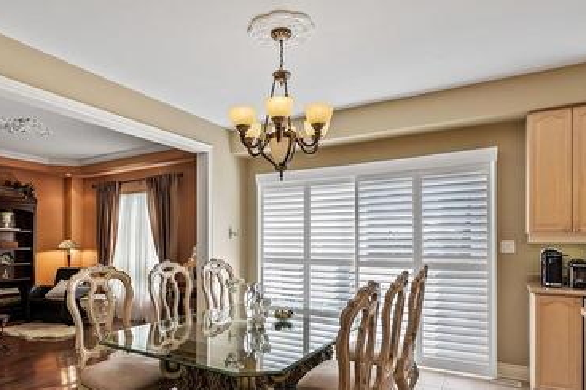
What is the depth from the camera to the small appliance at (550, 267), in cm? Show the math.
Edge pixels: (552, 247), (552, 287)
Physical span across the view ≈ 32.4 cm
Span in the image = 287 - 247 = 40 px
Focal length ≈ 390 px
Distance from the camera = focal length · physical span / span in the image = 390 · 32.4 / 40 = 315.9 cm
